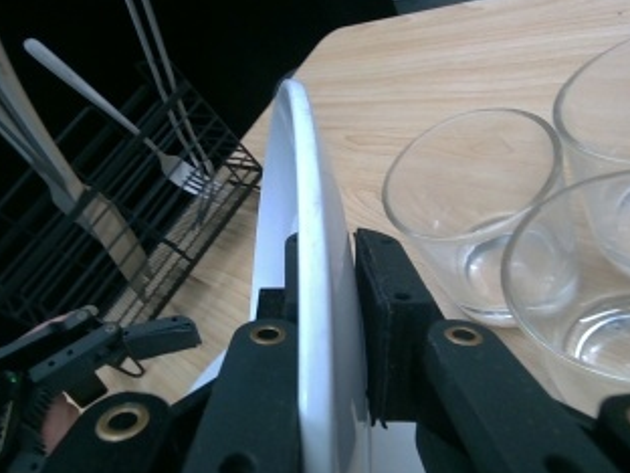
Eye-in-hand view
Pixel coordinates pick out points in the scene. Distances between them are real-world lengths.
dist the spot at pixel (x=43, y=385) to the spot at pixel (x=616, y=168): 27.3 centimeters
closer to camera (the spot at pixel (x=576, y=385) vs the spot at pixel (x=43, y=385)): The spot at pixel (x=576, y=385)
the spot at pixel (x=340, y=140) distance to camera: 40.3 centimeters
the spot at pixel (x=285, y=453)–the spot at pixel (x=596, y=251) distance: 21.1 centimeters
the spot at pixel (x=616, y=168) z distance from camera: 15.2 centimeters
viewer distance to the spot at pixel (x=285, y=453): 4.9 centimeters
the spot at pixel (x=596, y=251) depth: 21.0 centimeters
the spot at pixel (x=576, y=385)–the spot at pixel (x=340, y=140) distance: 30.4 centimeters
